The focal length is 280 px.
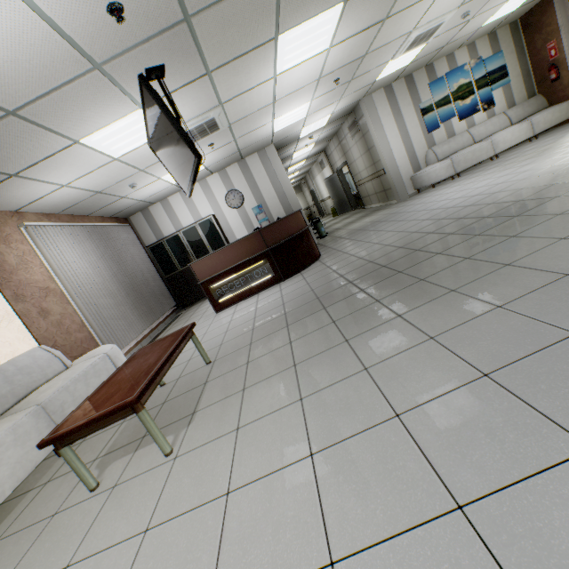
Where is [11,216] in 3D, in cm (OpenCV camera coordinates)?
(-461, -115, 480)

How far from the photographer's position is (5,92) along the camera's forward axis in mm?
2600

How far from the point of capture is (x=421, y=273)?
10.1ft

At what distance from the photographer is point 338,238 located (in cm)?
805

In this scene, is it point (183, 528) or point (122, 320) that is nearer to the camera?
point (183, 528)

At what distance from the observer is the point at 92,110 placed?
134 inches

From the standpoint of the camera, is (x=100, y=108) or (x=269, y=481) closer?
(x=269, y=481)

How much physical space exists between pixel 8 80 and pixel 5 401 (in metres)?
3.27

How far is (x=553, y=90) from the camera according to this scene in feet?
27.2

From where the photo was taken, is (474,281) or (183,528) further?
(474,281)

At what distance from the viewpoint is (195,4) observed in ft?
8.76

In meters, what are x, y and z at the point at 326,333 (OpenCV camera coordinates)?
(0.41, 0.48, 2.78)

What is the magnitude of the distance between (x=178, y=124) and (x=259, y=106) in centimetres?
345

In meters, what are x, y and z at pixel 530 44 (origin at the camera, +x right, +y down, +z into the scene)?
(7.18, -7.02, 8.30)

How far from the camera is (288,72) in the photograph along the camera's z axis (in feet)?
15.7

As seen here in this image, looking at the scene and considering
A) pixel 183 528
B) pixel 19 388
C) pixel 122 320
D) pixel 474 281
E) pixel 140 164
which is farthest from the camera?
pixel 122 320

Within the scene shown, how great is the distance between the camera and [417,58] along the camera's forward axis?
7.32m

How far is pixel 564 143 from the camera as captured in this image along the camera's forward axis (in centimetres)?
588

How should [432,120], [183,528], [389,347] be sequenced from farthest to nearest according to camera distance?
[432,120], [389,347], [183,528]

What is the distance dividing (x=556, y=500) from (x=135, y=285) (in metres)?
7.88

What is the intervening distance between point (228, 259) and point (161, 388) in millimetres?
3013

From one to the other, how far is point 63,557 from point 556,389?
274 centimetres

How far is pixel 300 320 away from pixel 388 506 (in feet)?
7.78
